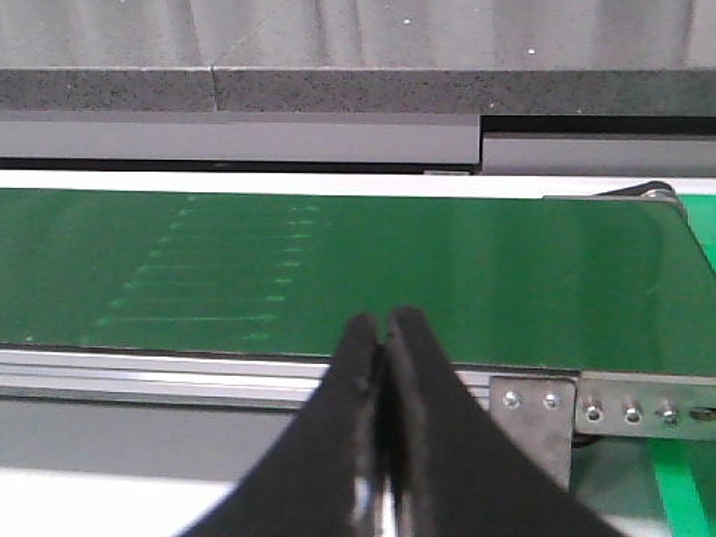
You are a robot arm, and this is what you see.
Give the straight-line distance between the metal bracket and the tool tip. [mm] Tell me briefly.

The straight-line distance between the gripper tips and the metal bracket is 200 mm.

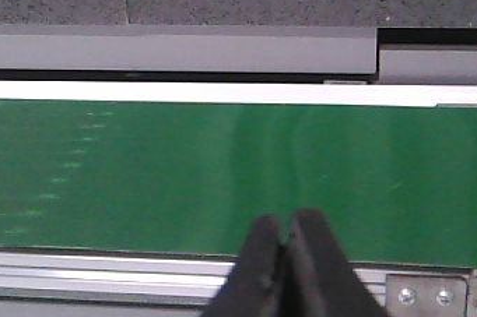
Give the straight-line distance between the metal bracket and the tool tip. [mm] Tell me briefly.

The straight-line distance between the gripper tips and the metal bracket is 200 mm.

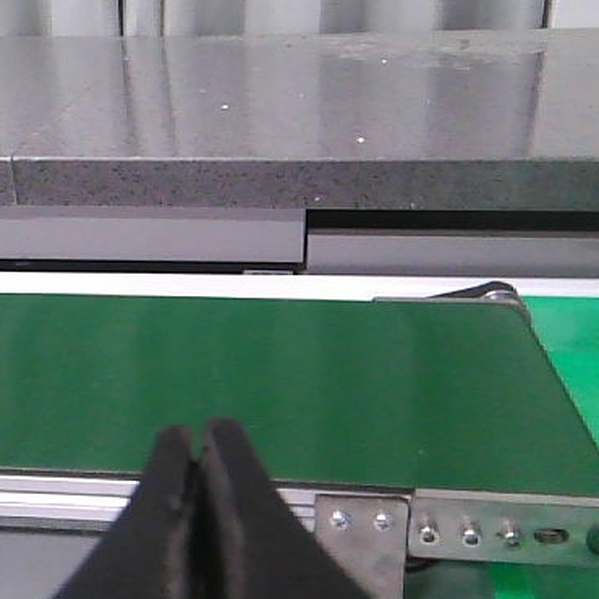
Give the straight-line distance between the metal bracket and the tool tip. [mm] Tell me briefly.

The straight-line distance between the gripper tips and the metal bracket is 201 mm.

